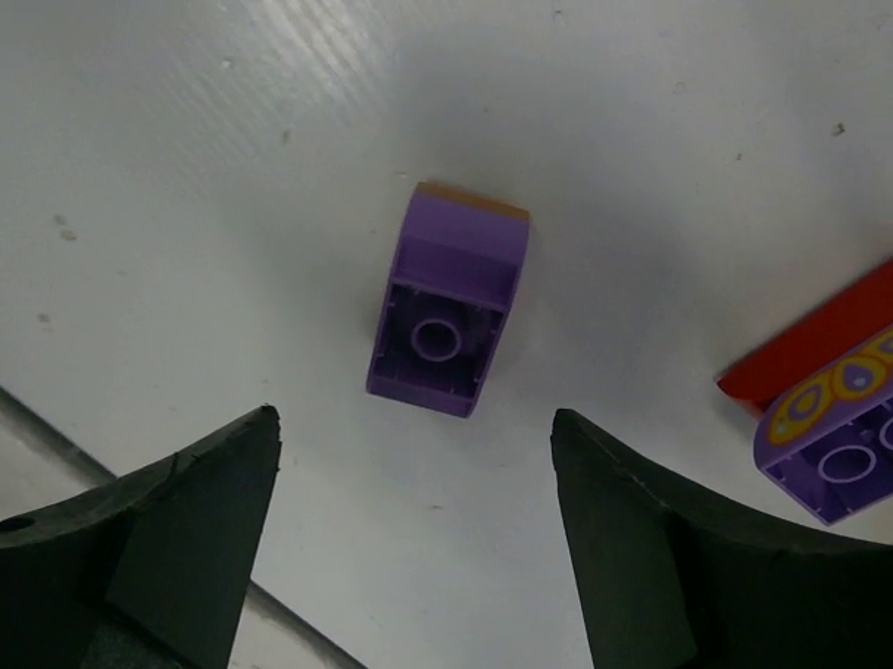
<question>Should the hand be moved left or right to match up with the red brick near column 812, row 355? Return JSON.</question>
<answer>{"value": "right"}</answer>
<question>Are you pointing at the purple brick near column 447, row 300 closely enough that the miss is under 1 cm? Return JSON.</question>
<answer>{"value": false}</answer>
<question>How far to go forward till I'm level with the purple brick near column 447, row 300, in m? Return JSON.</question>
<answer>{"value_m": 0.024}</answer>
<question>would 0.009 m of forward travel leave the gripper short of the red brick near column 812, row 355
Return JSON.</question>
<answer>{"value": true}</answer>
